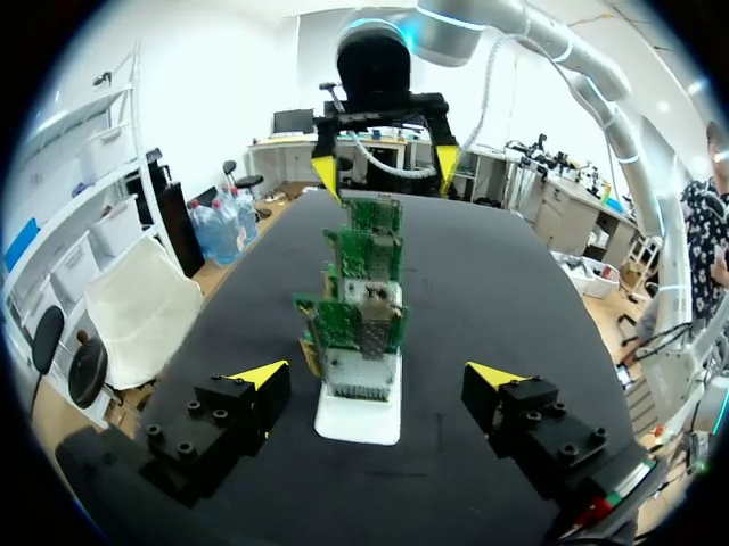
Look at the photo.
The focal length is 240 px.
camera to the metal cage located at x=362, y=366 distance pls 6.3 in.
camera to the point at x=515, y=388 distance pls 2.7 in.
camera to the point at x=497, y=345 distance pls 11.3 in.
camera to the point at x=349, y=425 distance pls 7.9 in.
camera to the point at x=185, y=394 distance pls 7.7 in.
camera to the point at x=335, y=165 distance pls 7.6 in.
